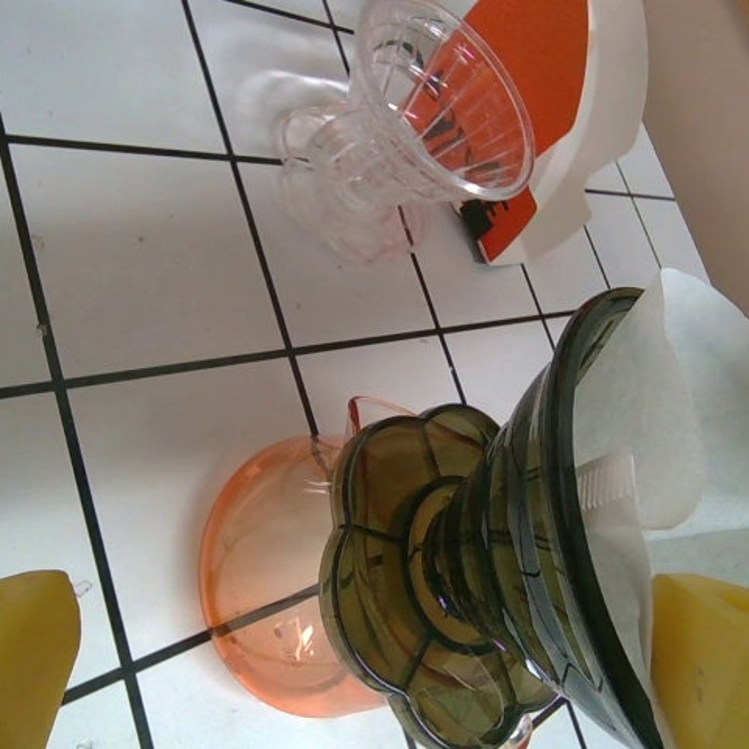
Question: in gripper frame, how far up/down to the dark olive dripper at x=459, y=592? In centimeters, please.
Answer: 4.4 cm down

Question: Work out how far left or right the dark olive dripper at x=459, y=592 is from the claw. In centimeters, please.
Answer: 2.5 cm to the right

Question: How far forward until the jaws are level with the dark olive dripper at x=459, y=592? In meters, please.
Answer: 0.045 m

